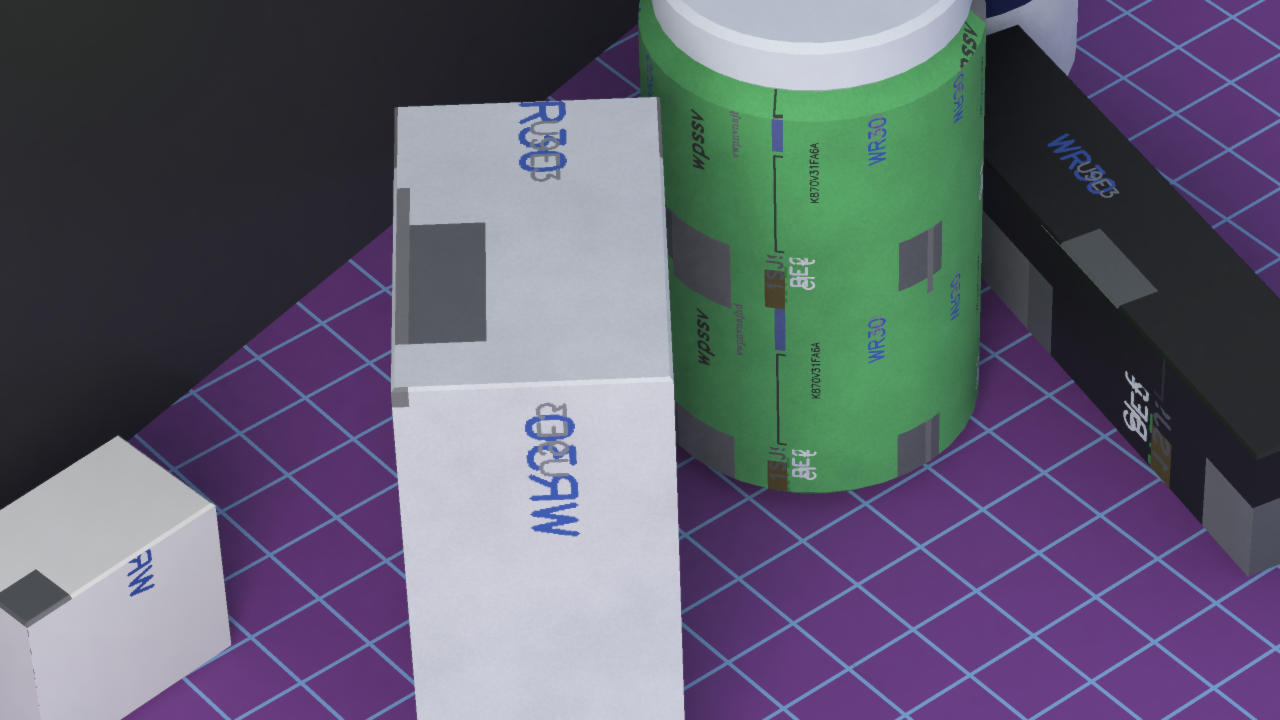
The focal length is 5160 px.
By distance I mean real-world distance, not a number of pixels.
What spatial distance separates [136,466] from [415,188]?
13.1cm

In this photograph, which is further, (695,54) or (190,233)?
(190,233)

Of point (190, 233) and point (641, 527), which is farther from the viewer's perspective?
point (190, 233)

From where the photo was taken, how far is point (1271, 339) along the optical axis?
4.337 ft

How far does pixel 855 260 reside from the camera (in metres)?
1.285

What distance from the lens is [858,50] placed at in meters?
1.246

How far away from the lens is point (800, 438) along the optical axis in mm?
1324

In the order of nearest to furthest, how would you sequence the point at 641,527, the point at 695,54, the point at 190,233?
the point at 641,527 < the point at 695,54 < the point at 190,233

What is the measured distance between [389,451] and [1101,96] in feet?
0.800

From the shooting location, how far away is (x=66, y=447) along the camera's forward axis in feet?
4.415

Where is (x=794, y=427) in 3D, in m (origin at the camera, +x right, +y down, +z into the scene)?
(0.040, 0.017, 1.322)

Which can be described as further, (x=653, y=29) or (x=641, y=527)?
(x=653, y=29)

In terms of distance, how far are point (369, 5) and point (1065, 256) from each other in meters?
0.198

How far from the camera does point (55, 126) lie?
128.6 cm

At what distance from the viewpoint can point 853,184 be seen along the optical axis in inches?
49.97

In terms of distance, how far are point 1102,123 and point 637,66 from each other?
0.515 feet

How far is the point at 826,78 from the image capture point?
4.103ft

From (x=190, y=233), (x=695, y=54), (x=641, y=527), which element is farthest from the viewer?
(x=190, y=233)

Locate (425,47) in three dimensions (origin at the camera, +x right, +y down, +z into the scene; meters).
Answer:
(-0.059, -0.085, 1.410)

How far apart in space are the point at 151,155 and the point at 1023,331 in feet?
0.795

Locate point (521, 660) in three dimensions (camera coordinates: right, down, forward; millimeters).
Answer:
(-28, 70, 1204)

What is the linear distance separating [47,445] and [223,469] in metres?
0.049

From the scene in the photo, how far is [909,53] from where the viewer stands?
4.116 ft
